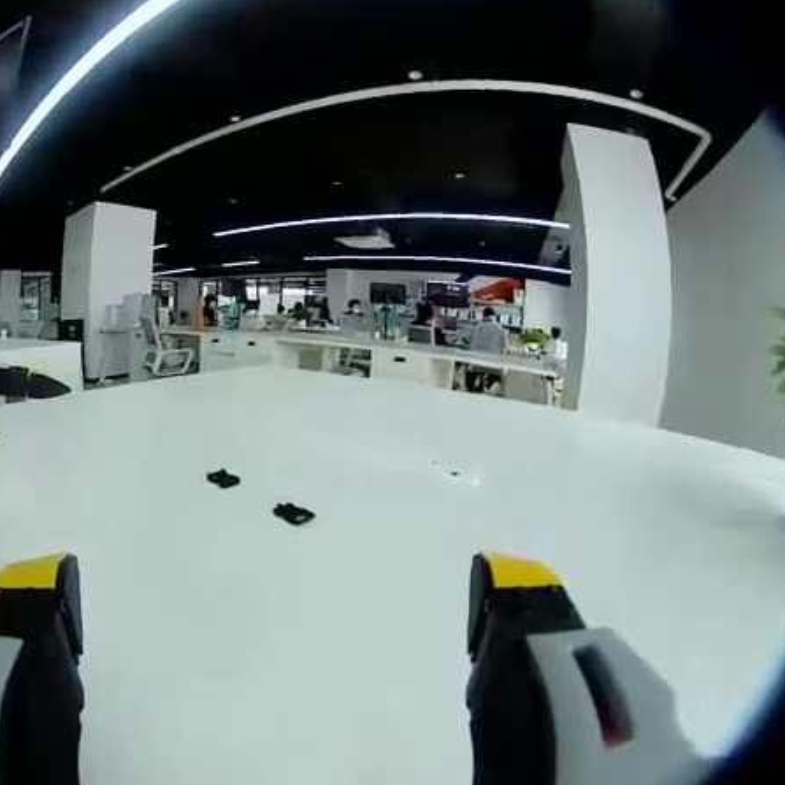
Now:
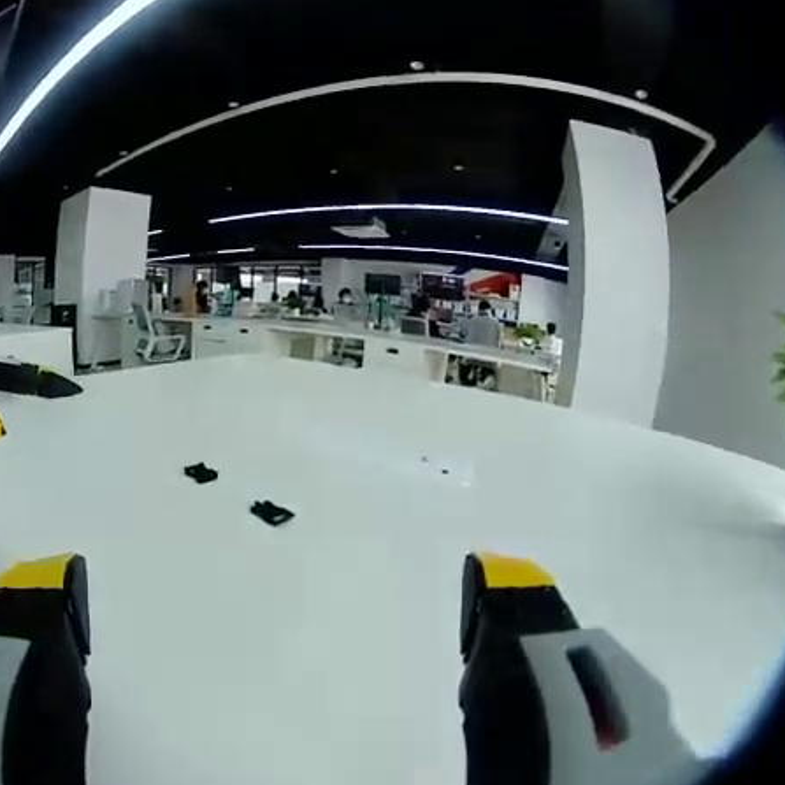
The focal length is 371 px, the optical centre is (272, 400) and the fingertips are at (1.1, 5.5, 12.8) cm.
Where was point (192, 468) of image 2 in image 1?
[214, 474]
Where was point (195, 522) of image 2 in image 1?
[214, 524]
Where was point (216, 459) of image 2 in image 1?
[237, 464]
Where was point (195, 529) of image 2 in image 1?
[214, 531]
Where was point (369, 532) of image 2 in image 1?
[384, 531]
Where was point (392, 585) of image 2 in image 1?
[407, 579]
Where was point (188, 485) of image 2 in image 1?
[210, 490]
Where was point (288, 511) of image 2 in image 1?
[309, 512]
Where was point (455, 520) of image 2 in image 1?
[465, 519]
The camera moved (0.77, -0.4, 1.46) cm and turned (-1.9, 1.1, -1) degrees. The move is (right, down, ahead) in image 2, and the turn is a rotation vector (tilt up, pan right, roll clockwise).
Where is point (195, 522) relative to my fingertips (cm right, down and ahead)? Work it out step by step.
Match in image 1: (214, 524)
Lens distortion: small
Corrected for the turn = (214, 524) rotated by (1.9, -1.1, 1) degrees = (205, 510)
Disparity in y = 510 − 522 = -12 px
Pixels from centre = 510 − 400 = 110 px
Depth = (focal length × move down − pixels from centre × move ahead) ÷ disparity = (371 × (-0.4) − 110 × 1.46) ÷ (-12) = (-148.4 − 160.6) ÷ (-12) = -309 ÷ (-12) = 25.8 cm
Right of the camera ≈ -5.7 cm
Down from the camera ≈ 9.0 cm
From the fingertips = (right, down, depth) − fingertips = (-5.7, 9.0, 25.8) − (1.1, 5.5, 12.8) = (-6.8, 3.5, 13.0) cm
Between the fingers? no
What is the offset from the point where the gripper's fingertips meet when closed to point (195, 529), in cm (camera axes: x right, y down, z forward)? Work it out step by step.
Match in image 1: (214, 531)
Lens distortion: too large to triangulate
Estimated depth ≈ 24.7 cm
Right of the camera ≈ -5.4 cm
Down from the camera ≈ 9.1 cm
From the fingertips = (right, down, depth) − fingertips = (-5.4, 9.1, 24.7) − (1.1, 5.5, 12.8) = (-6.5, 3.6, 11.9) cm
Between the fingers? no
